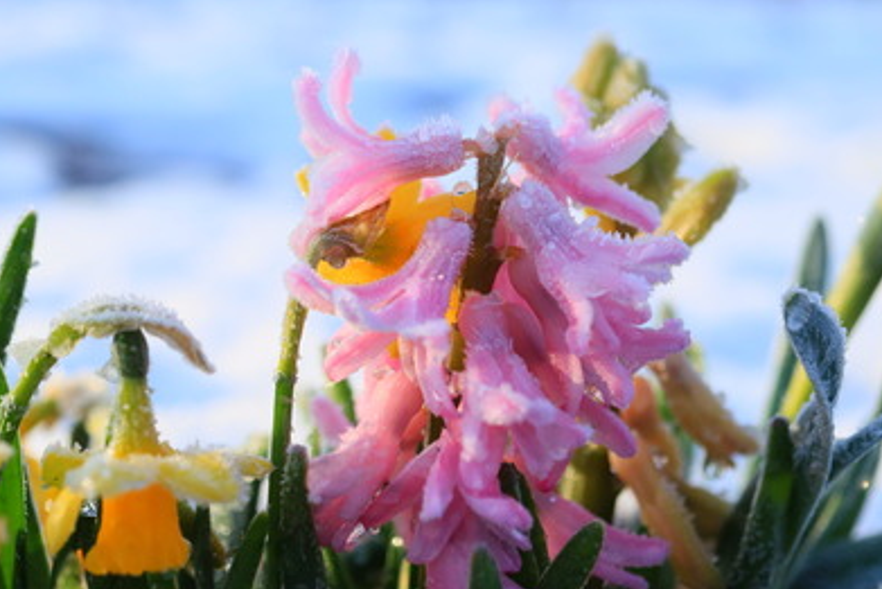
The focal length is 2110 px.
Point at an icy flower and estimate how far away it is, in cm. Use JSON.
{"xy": [138, 486], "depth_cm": 32.3}
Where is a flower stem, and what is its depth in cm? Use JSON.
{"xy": [486, 224], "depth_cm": 36.0}
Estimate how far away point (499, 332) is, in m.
0.350
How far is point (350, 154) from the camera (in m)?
0.353
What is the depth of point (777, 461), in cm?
39.3
